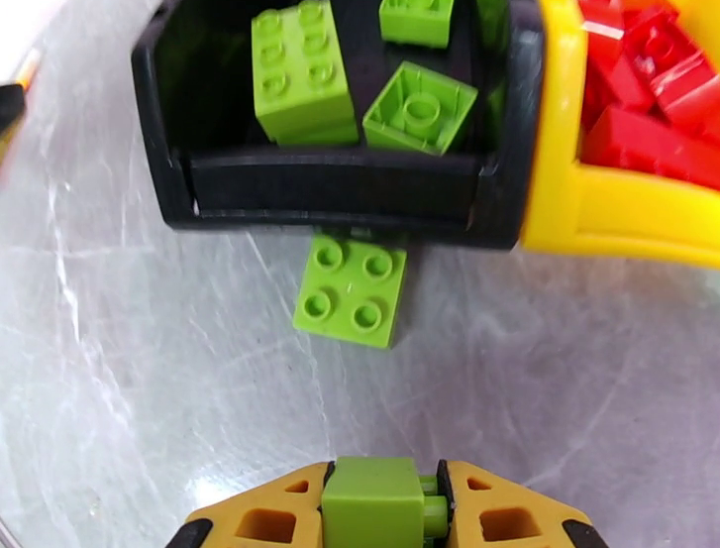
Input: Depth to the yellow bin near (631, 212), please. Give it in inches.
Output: 4.2 inches
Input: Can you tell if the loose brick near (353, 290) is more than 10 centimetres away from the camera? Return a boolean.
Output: true
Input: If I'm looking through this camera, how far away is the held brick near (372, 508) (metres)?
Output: 0.068 metres
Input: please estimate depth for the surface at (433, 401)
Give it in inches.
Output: 5.5 inches
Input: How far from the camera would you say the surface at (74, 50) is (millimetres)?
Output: 230 millimetres
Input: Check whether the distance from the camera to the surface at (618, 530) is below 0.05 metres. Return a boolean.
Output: false
